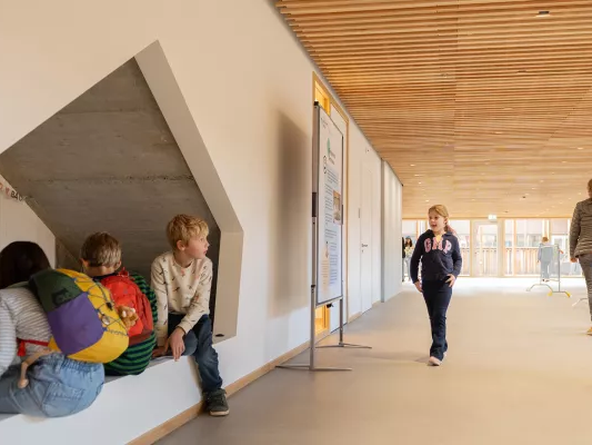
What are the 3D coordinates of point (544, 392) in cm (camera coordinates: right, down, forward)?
(149, 101, 394)

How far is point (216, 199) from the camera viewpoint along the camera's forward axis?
384cm

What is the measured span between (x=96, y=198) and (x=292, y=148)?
1867 mm

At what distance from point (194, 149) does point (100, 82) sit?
23.2 inches

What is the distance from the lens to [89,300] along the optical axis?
7.39 feet

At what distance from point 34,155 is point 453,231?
3.24 metres

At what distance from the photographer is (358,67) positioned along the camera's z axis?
6679mm

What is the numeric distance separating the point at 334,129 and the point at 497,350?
2340mm

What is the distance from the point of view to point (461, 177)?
1545 centimetres

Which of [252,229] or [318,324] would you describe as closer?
[252,229]

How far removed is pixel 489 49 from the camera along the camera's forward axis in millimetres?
6050

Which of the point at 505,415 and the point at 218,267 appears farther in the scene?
the point at 218,267

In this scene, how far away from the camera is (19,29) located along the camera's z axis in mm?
2173

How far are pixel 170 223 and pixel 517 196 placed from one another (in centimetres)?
1839

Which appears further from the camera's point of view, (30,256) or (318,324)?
(318,324)

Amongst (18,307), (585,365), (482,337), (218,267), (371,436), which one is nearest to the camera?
(18,307)

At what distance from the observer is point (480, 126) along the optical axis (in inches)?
375

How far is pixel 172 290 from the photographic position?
3311mm

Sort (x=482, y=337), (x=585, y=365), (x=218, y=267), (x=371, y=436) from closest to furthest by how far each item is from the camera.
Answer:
(x=371, y=436)
(x=218, y=267)
(x=585, y=365)
(x=482, y=337)

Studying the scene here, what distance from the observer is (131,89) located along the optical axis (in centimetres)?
330

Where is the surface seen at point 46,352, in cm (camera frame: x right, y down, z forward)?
(-81, 42, 223)

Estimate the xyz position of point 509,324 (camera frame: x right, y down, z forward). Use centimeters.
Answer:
(257, 122, 795)

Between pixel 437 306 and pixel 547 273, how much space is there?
628 inches
